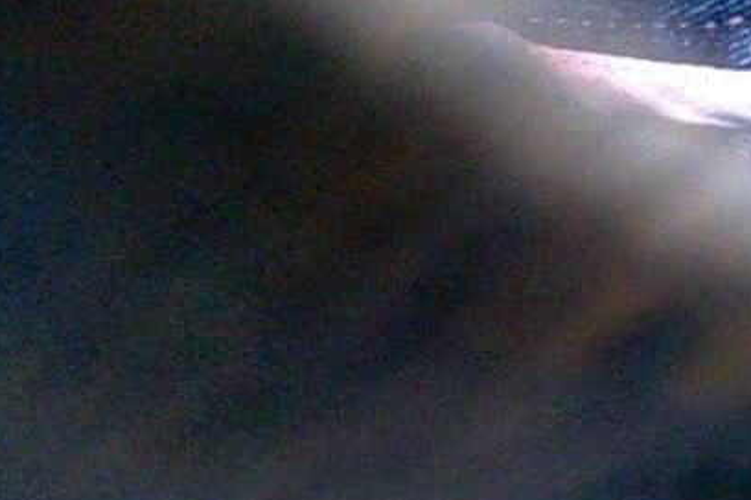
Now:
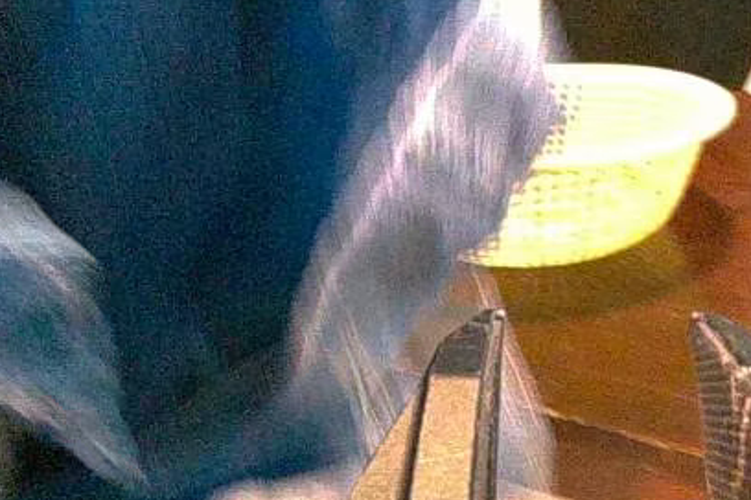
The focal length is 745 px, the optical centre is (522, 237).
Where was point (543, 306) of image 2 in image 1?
out of view
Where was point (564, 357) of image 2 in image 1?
out of view
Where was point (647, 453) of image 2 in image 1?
out of view
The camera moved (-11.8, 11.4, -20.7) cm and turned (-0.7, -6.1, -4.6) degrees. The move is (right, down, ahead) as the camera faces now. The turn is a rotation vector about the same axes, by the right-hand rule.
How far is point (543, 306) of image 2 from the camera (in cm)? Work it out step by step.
Same point in image 1: out of view, so can't triangulate
Estimated depth ≈ 40.2 cm
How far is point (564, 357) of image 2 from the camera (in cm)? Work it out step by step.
Same point in image 1: out of view, so can't triangulate
Estimated depth ≈ 35.6 cm
